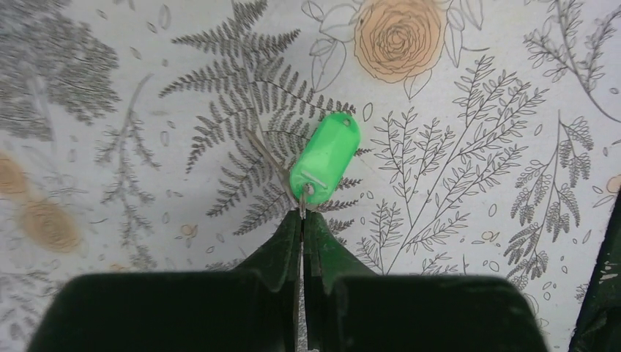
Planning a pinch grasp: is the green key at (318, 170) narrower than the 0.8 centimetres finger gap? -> Nope
